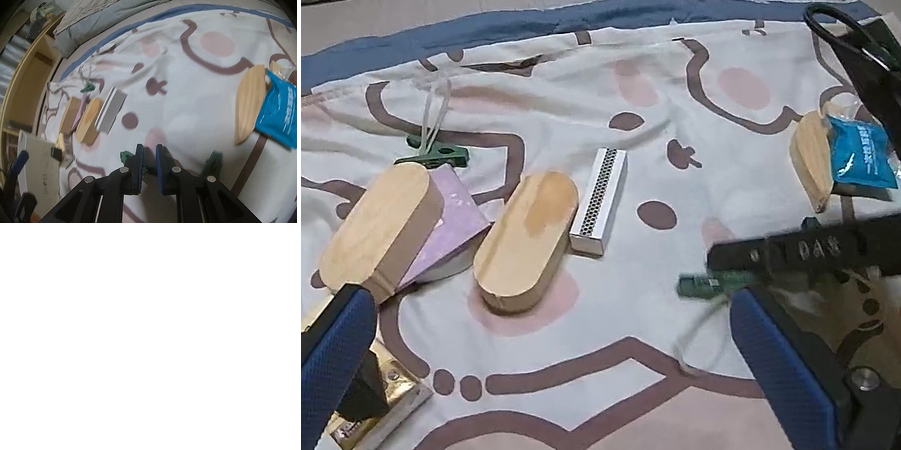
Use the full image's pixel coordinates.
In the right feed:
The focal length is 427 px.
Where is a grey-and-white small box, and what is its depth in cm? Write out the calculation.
Position in the image: (599, 202)
Endpoints: (583, 255), (613, 148)
Apparent size = √((613 − 583)² + (255 − 148)²) = 111 px
Actual size ≈ 7.1 cm
Depth = focal length × actual size / apparent size = 427 × 7.1 / 111 = 27.3 cm
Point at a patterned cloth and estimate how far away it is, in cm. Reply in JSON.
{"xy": [623, 385], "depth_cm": 19.1}
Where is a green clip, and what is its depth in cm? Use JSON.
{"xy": [433, 153], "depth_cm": 29.1}
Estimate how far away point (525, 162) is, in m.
0.291
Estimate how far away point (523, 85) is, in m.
0.324
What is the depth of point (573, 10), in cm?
41.4
